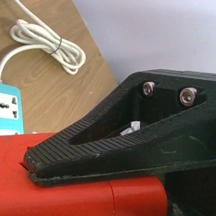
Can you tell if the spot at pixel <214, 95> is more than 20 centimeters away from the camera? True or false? false
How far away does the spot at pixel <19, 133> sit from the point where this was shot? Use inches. about 13.9 inches
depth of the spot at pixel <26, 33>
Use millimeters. about 409 millimeters
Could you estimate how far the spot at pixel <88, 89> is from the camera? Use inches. about 23.3 inches
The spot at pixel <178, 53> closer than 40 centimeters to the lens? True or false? false
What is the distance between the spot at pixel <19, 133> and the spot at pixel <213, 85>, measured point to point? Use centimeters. about 29.5 centimeters
